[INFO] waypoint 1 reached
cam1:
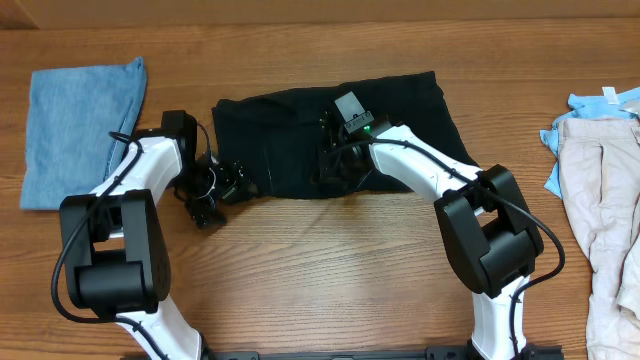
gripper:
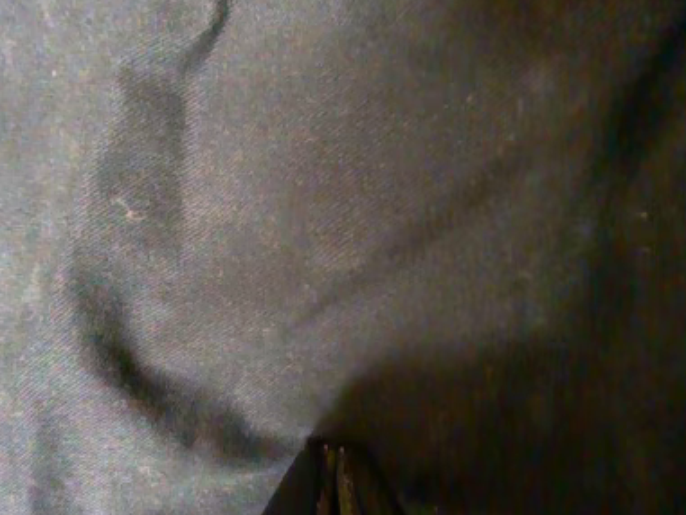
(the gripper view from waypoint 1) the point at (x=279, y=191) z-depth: 10 centimeters.
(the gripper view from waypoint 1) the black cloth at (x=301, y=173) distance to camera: 10 centimeters.
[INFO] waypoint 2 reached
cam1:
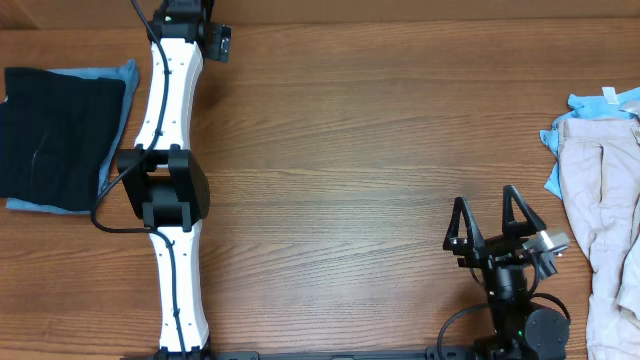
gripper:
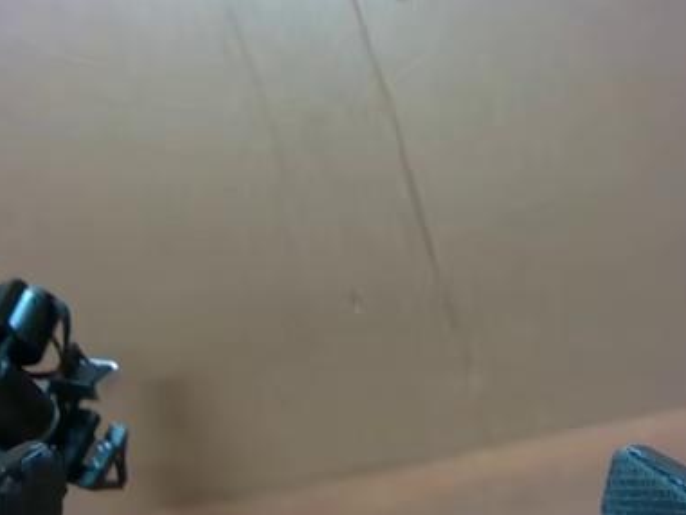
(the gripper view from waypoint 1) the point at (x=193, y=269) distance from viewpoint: 11 centimeters.
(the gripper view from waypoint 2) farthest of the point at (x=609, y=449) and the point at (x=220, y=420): The point at (x=220, y=420).
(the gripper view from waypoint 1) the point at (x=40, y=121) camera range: 12 centimeters.
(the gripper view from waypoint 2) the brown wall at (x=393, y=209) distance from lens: 62 centimeters.
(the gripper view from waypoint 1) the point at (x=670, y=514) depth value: 9 centimeters.
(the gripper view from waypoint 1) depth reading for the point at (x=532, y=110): 9 centimeters.
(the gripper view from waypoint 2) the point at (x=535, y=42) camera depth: 55 centimeters.
